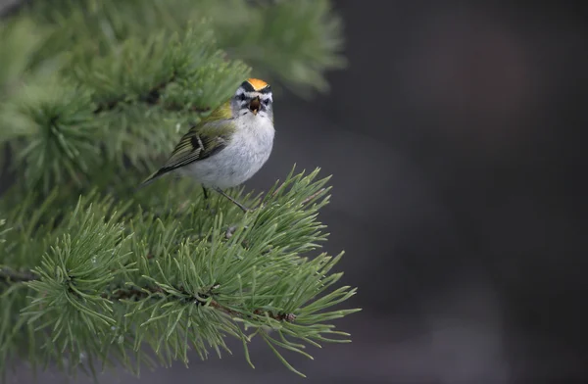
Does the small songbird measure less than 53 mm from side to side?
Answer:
yes
